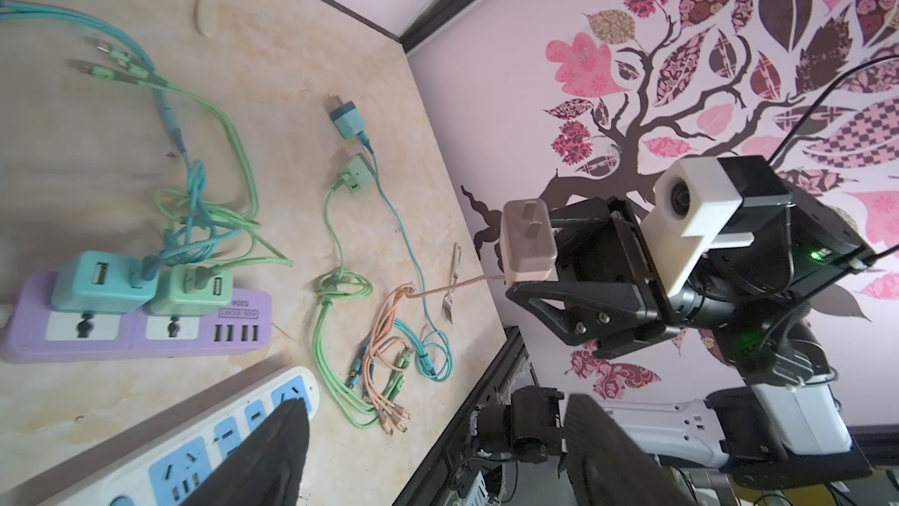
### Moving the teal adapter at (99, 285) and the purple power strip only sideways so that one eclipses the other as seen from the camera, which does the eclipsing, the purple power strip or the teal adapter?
the teal adapter

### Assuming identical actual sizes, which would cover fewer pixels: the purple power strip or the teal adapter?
the purple power strip

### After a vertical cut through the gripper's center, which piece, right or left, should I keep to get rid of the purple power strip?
right

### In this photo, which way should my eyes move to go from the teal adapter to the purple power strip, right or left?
right

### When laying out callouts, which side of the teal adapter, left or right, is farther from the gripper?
left

